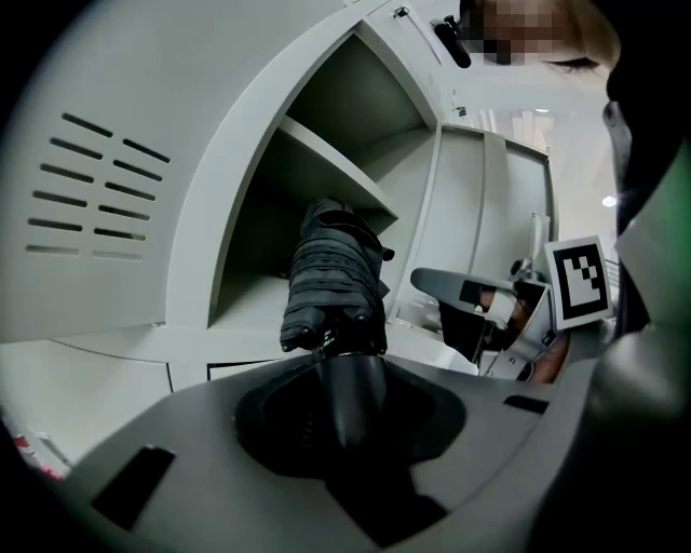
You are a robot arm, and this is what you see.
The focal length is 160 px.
Give me the depth of the shelf at [336, 162]. (in centimeters) Format: JSON

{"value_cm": 18.4}

What's the camera's distance to the surface at [272, 145]? (in centimeters) Format: JSON

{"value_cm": 16.3}

How do the surface at [349, 177] and the surface at [310, 154] compare, which is closer to the camera? Format: JSON

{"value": "surface at [310, 154]"}

